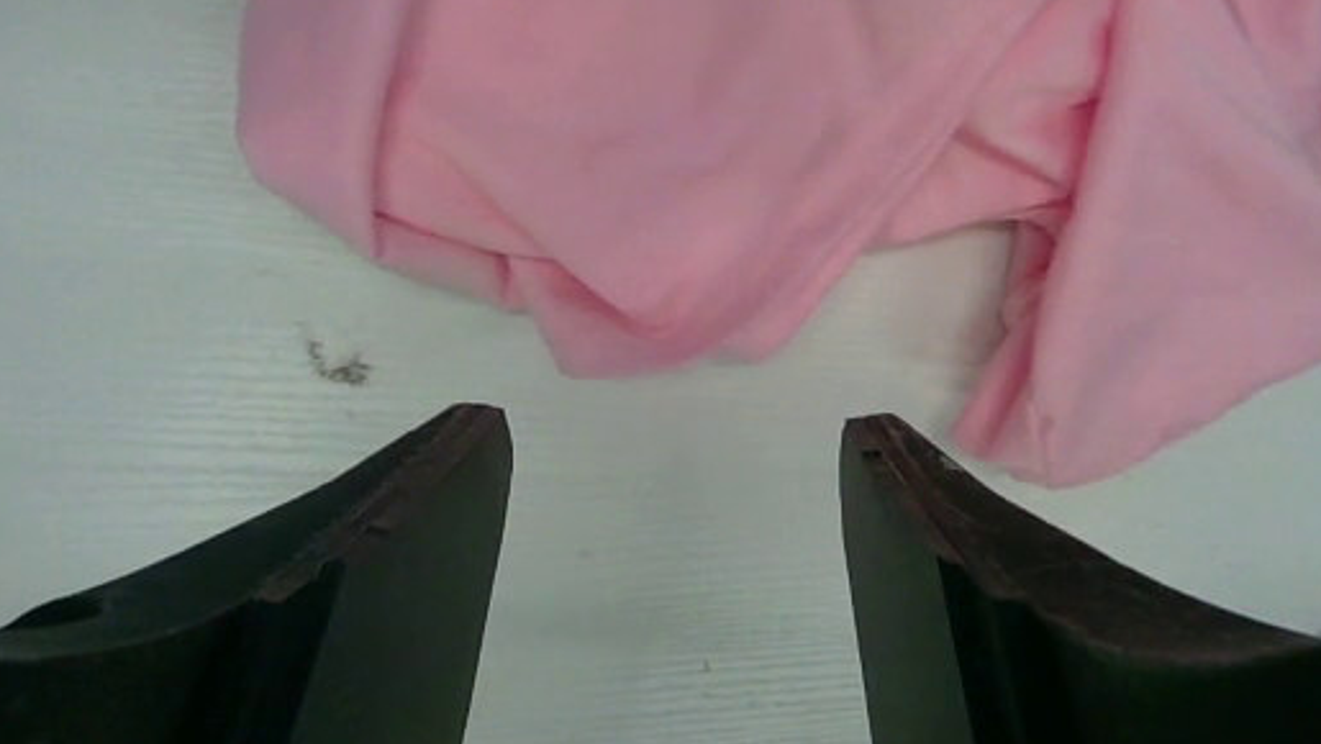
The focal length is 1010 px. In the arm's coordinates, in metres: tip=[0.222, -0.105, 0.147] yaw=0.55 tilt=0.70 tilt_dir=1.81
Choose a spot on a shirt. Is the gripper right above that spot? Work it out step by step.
Shirt: pixel (668, 234)
Where the gripper would land: (586, 293)
Error right in the picture ≈ 0.021 m
Error up in the picture ≈ 0.013 m
Picture right, in the arm's axes = (cos(yaw), sin(yaw)) = (cos(0.55), sin(0.55)) = (0.853, 0.523)
Picture up, in the arm's axes = (-sin(yaw), cos(yaw)) = (-0.523, 0.853)
Move = error right · picture right + error up · picture up = 0.021 · (0.853, 0.523) + 0.013 · (-0.523, 0.853) = (0.011, 0.022) m
Goal = tip + move = (0.222, -0.105) + (0.011, 0.022) = (0.233, -0.083) m
Distance to move = √(0.011² + 0.022²) = 0.025 m
Lined up (within 0.02 m)? 0.025 ≥ 0.02, so no
